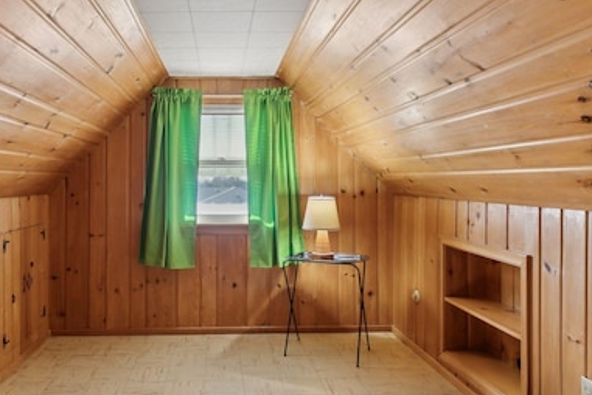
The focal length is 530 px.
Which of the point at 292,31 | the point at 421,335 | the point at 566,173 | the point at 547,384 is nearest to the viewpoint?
the point at 566,173

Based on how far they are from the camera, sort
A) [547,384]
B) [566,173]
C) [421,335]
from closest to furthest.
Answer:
[566,173] → [547,384] → [421,335]

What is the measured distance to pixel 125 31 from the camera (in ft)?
8.18

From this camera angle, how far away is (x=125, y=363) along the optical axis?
11.2 feet

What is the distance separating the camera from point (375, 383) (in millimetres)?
3235

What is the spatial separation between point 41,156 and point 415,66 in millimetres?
2132

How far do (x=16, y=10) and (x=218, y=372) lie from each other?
2.48 metres

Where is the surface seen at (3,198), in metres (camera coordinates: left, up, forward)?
(1.79, 0.00, 3.07)

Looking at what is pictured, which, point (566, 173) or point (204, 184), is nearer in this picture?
point (566, 173)

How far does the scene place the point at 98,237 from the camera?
399 centimetres

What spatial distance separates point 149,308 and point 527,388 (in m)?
2.65

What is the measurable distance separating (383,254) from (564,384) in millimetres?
2091

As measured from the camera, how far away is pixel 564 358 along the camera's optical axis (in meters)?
2.34

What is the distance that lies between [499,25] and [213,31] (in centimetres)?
175

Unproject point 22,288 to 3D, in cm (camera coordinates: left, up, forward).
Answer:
(185, -62, 340)

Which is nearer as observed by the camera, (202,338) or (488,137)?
(488,137)

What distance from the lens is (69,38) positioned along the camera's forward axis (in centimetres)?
198

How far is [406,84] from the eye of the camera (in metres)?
2.40

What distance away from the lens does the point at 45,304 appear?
3.87m

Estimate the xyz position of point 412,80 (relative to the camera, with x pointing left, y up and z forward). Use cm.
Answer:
(-47, 49, 231)

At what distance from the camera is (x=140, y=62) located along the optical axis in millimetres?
3153

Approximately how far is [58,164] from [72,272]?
97cm

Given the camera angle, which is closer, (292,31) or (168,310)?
(292,31)
